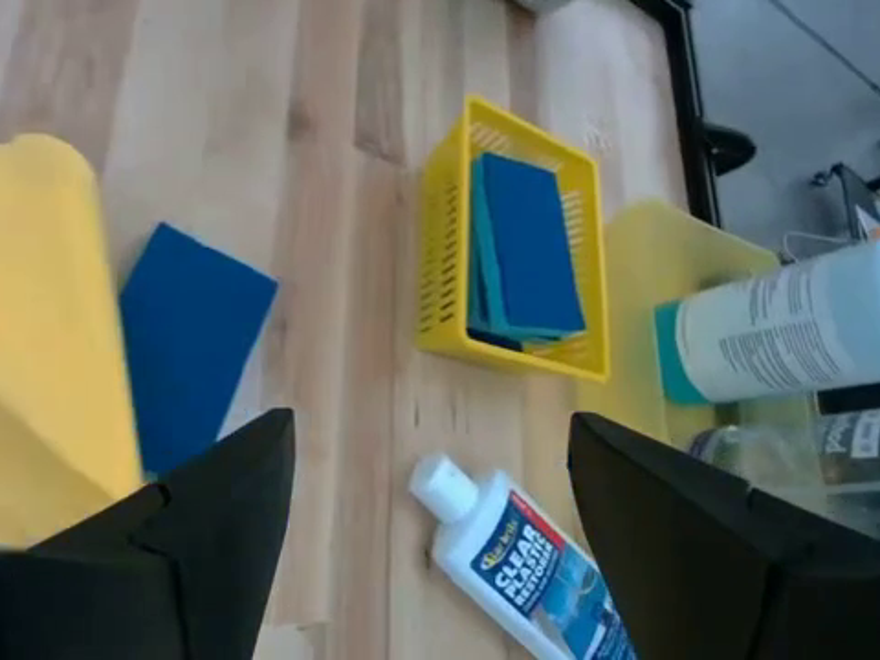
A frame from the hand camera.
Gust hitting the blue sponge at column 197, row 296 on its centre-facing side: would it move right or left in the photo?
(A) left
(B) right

(A)

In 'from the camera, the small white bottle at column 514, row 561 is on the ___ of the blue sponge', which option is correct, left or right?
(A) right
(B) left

(A)

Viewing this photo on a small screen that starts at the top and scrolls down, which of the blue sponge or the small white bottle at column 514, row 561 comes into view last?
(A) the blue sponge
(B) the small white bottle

(B)

